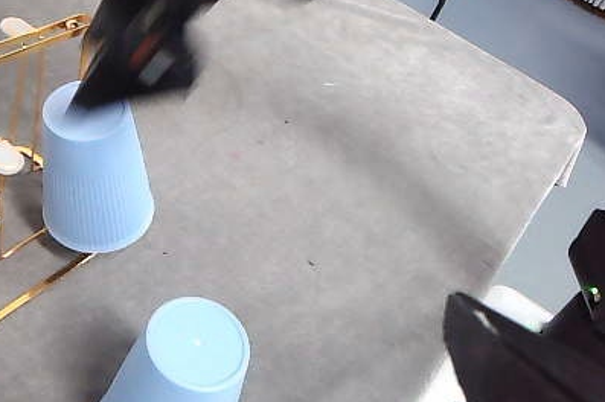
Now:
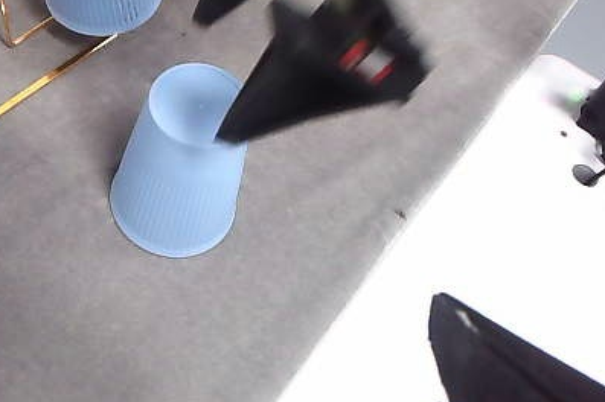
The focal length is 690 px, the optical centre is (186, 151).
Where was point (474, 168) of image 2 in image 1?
[442, 401]
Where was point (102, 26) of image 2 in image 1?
[94, 244]
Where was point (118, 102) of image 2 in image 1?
[99, 321]
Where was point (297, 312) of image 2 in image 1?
out of view
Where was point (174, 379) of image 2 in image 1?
out of view
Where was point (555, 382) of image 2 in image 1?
on the gripper
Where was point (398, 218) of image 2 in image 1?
out of view
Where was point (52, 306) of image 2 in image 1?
out of view
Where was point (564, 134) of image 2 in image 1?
hidden
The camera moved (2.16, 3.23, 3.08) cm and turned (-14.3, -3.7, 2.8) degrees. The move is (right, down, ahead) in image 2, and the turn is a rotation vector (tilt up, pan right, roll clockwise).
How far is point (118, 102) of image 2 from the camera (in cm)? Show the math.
In image 1: (99, 321)
Lens distortion: small
Corrected for the turn = (99, 321) rotated by (14.3, 3.7, -2.8) degrees = (150, 148)
Disparity in y = 148 - 102 = 46 px
Pixels from centre = 148 - 151 = -3 px
Depth = (focal length · move down - pixels from centre · move ahead) / disparity = (690 · 3.23 - (-3) · 3.08) / 46 = (2228.7 - (-9.24)) / 46 = 2237.94 / 46 = 48.7 cm
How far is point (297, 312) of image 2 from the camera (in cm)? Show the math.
In image 1: out of view, so can't triangulate
Estimated depth ≈ 43.1 cm
